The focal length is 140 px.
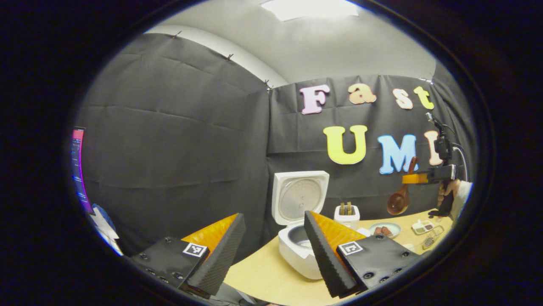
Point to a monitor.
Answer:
[78, 170]

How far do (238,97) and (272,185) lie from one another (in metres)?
0.953

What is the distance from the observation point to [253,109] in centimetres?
123.1

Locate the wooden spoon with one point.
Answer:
(398, 202)

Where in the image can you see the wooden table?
(263, 276)

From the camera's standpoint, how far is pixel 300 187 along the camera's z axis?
526 mm

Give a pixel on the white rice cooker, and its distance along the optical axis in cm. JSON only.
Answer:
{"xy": [295, 253], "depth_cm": 34.6}

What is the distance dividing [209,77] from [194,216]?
1075 mm

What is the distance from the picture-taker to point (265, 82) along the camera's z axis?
1.494m

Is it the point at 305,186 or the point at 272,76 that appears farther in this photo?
the point at 272,76

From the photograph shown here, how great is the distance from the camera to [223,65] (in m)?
0.883

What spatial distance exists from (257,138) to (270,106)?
53.2 cm

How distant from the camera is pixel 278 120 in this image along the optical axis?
4.484 feet

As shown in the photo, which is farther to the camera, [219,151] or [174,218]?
[219,151]

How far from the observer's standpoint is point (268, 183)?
1290 millimetres

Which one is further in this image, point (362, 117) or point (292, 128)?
point (292, 128)

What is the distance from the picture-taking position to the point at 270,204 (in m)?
1.193

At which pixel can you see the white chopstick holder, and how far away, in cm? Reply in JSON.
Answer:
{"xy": [346, 214], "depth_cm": 59.9}

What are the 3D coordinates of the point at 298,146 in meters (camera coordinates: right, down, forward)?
(0.227, -0.079, 1.174)

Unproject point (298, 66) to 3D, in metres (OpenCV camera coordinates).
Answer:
(0.600, -2.372, 2.520)

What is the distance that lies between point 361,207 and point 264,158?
3.302ft

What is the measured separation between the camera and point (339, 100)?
1.031 meters
